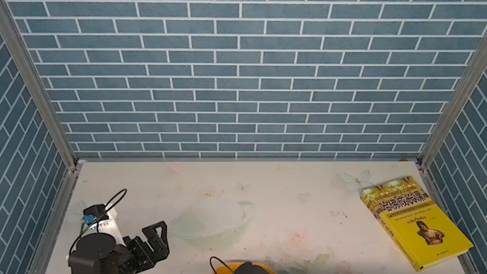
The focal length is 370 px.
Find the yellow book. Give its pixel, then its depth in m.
(429, 237), 1.008 m
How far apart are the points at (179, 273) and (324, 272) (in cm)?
38.0
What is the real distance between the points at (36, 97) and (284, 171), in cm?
77.0
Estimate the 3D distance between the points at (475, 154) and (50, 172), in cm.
123.8
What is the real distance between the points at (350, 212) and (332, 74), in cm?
40.2
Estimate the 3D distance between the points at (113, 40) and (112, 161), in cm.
43.7
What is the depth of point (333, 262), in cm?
99.9
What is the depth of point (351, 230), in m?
1.071
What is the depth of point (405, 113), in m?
1.135
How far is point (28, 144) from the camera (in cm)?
103.0
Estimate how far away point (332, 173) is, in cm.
121.0
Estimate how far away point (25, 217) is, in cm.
100.1
